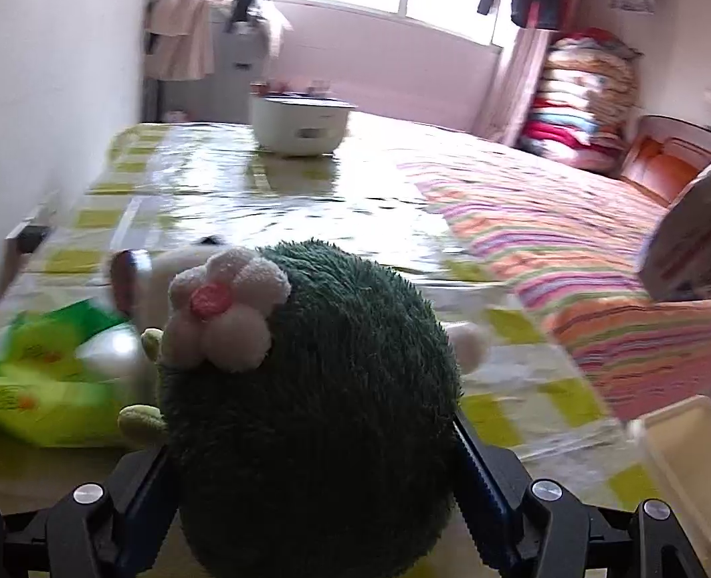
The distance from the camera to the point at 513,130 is 273.8 cm.
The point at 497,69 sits 276.9 cm from the camera.
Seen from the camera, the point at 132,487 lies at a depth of 7.3 cm.
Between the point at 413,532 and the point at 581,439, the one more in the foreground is the point at 413,532.
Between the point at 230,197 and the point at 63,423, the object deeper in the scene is the point at 230,197.
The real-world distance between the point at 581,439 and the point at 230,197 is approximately 52.8 cm.
